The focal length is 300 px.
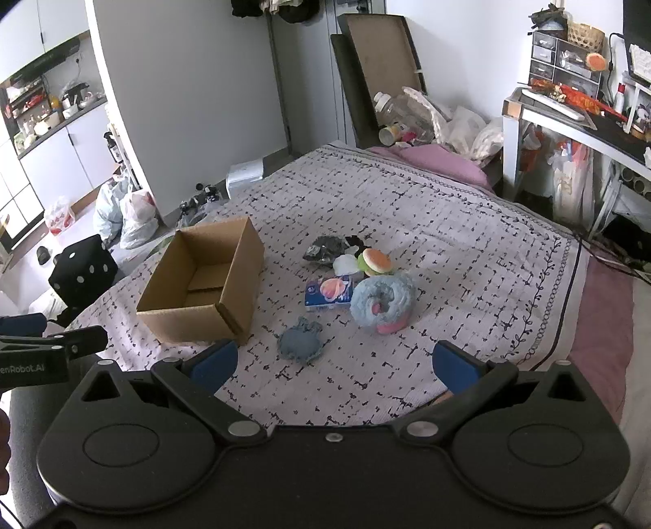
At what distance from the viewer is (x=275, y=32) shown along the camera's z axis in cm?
128.2

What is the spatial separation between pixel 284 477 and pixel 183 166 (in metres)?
1.66

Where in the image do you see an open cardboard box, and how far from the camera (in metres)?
(204, 291), 0.507 metres

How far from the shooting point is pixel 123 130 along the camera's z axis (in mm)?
1079

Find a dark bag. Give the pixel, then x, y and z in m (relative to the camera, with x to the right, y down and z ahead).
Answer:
[328,247], at (-0.010, -0.035, 0.486)

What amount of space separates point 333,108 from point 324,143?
0.24 meters

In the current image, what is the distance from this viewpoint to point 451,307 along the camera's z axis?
41.7 centimetres

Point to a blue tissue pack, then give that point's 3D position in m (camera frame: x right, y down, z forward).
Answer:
[328,292], at (-0.008, 0.032, 0.433)

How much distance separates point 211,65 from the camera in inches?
47.12

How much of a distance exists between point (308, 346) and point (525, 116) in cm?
60.1

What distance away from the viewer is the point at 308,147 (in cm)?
173.2

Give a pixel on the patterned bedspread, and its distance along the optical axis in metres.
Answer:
[448,228], 0.542 metres

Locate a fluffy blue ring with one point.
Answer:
(383, 303)

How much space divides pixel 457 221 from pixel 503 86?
2.211ft

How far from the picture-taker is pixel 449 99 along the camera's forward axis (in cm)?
96.7

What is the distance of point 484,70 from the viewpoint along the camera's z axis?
793 millimetres

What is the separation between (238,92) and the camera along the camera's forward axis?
1.40 metres

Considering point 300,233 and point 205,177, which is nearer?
point 300,233

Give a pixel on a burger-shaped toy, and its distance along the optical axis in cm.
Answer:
(376,261), 45.8 cm

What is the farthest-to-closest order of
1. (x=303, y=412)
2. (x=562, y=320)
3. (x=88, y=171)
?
(x=88, y=171), (x=562, y=320), (x=303, y=412)

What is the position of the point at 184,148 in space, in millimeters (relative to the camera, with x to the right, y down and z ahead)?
(-772, -621, 1340)

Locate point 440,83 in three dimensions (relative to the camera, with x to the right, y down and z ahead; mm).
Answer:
(402, -708, 953)

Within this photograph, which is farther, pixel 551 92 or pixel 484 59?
pixel 484 59
